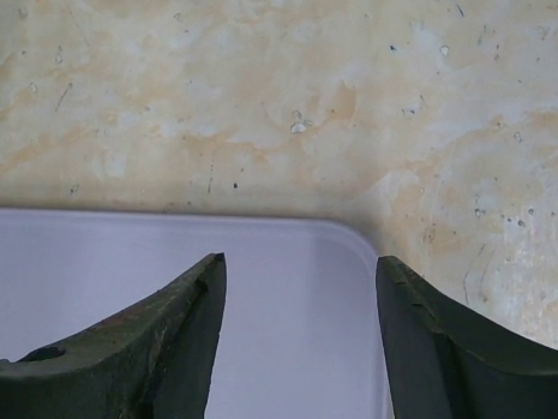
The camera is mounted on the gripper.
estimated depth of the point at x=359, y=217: 24 cm
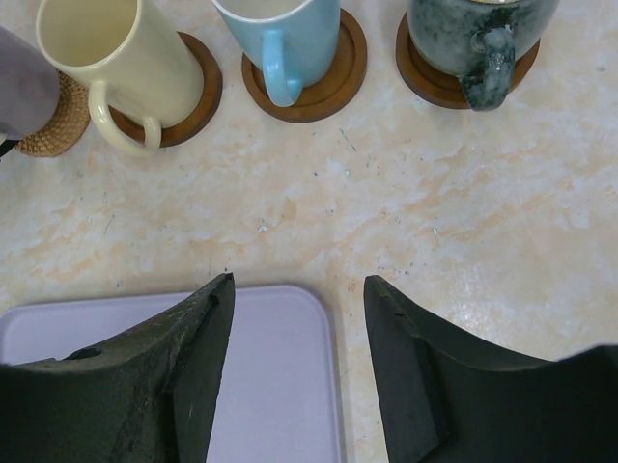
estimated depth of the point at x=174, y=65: 29 cm
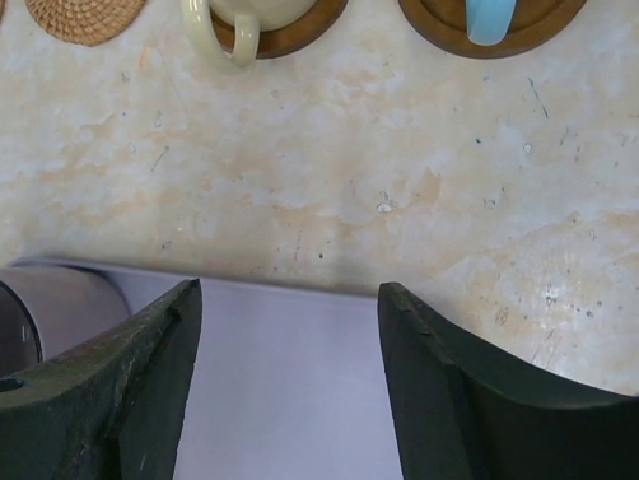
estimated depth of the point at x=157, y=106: 31 cm
